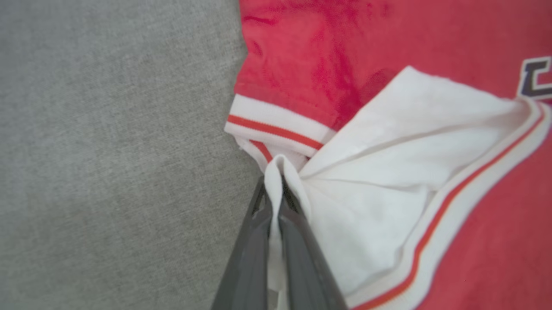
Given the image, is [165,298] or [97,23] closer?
[165,298]

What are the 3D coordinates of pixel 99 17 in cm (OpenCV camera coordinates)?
(-11.7, -8.7, 13.2)

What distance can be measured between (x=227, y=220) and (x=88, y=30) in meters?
0.154

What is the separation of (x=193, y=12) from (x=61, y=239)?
0.509ft

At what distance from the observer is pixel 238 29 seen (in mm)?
120

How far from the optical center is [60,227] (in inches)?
4.53

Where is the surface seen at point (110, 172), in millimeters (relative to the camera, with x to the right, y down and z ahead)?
(-94, 14, 117)

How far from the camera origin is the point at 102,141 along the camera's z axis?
0.120 metres

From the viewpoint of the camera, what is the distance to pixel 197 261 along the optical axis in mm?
108

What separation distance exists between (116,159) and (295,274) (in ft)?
0.382

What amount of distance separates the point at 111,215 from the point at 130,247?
21mm

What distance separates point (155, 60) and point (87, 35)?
0.058 m

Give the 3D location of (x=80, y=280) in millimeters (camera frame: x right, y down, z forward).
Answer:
(-110, 75, 110)

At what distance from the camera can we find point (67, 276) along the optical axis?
11.1 centimetres

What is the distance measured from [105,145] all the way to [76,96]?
4.0 centimetres

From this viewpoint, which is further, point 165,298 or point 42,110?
point 42,110

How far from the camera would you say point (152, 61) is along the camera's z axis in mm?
123

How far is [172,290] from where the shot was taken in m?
0.107

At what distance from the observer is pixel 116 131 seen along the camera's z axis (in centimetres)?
12.0

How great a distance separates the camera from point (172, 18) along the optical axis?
126mm
